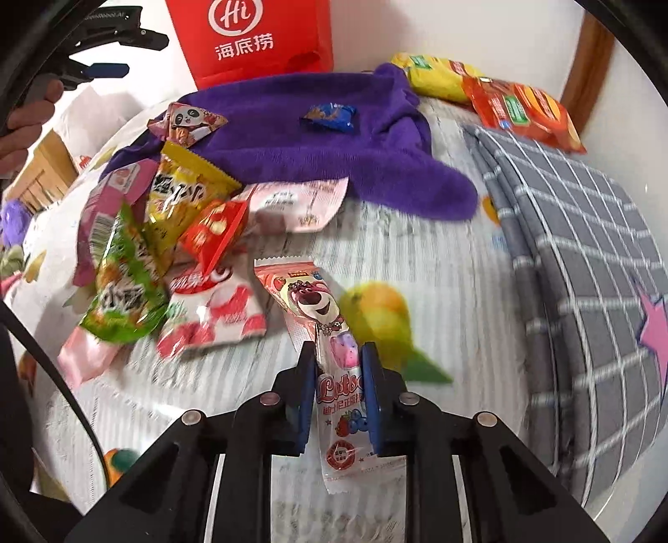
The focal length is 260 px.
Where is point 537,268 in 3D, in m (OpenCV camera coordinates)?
(0.123, -0.010, 0.124)

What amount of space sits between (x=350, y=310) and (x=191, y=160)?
145 mm

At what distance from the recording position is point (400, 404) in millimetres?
75

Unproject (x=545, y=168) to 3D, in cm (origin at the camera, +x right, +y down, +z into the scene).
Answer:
(19.4, -10.9, 16.4)

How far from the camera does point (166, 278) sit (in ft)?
0.44

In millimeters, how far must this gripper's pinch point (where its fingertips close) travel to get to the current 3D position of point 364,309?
28

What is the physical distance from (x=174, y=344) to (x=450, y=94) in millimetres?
415

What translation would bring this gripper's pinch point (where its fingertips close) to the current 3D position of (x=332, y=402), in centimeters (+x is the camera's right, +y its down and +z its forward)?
(-0.4, 1.2, -3.1)

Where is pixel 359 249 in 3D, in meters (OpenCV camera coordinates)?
(0.012, -0.022, 0.158)

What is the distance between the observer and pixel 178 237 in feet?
0.48

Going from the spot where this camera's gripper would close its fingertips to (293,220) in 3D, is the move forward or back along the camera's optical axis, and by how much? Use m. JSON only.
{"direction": "forward", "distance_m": 0.020}

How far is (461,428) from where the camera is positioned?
0.06 m

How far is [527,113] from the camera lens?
19.7 cm

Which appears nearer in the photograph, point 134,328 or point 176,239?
point 134,328

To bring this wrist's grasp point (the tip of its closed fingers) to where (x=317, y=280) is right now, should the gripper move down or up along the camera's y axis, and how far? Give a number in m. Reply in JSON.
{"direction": "up", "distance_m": 0.039}

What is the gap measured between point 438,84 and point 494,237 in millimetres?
260

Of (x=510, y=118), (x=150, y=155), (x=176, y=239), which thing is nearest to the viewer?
(x=176, y=239)

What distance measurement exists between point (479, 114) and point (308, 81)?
0.22 m

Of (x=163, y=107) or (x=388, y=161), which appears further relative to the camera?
(x=163, y=107)

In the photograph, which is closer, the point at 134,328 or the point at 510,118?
the point at 134,328

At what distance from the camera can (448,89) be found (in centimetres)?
25.8

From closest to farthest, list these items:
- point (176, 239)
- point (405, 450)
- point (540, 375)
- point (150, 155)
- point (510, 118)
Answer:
point (405, 450) → point (540, 375) → point (176, 239) → point (510, 118) → point (150, 155)

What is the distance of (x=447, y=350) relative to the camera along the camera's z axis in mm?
125

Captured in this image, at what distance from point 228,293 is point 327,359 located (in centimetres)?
6.5

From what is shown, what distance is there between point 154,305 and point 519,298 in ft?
0.73

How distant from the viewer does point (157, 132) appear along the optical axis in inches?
7.91

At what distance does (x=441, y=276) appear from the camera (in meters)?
0.15
